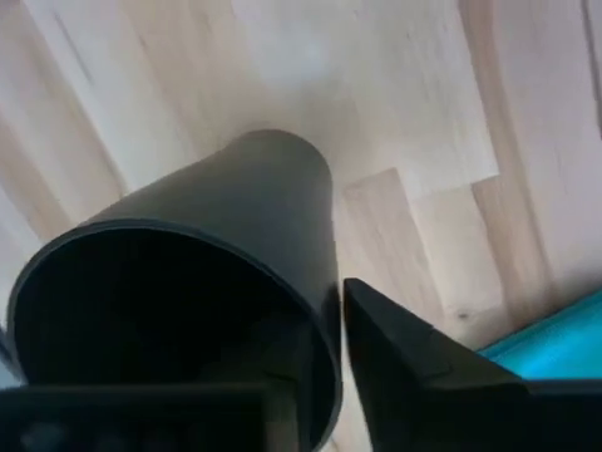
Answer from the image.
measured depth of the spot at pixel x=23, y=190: 22.3 cm
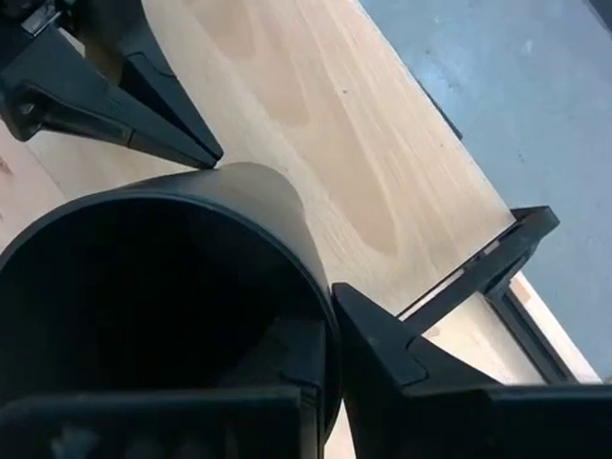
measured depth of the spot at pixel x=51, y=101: 14.4 cm
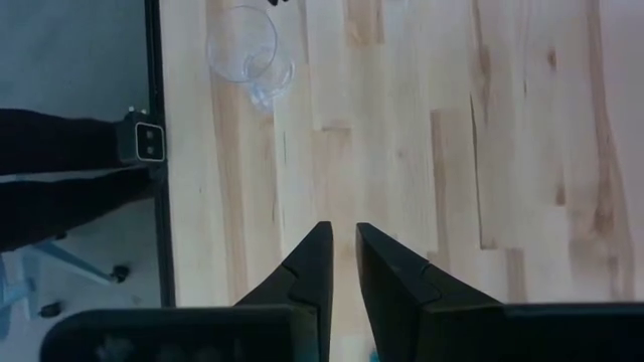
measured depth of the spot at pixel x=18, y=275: 113.0 cm
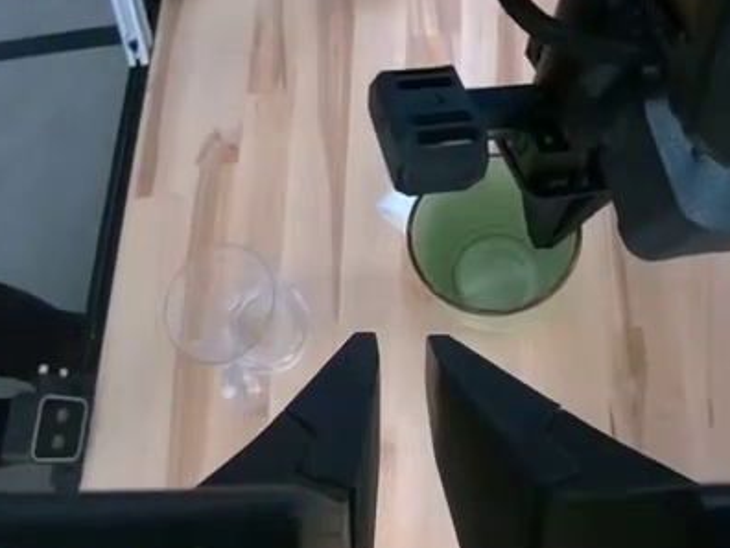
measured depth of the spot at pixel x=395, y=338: 41.0 cm
